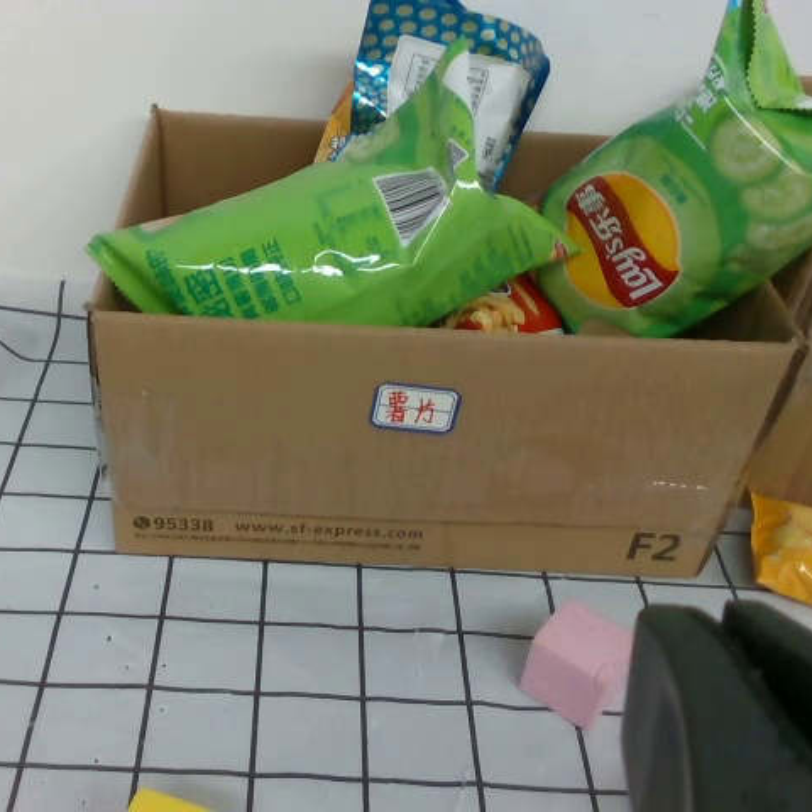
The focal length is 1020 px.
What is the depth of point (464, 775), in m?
0.44
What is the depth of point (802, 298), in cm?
48.3
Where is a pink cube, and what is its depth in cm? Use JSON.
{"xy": [576, 663], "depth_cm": 44.8}
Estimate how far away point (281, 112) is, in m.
0.61
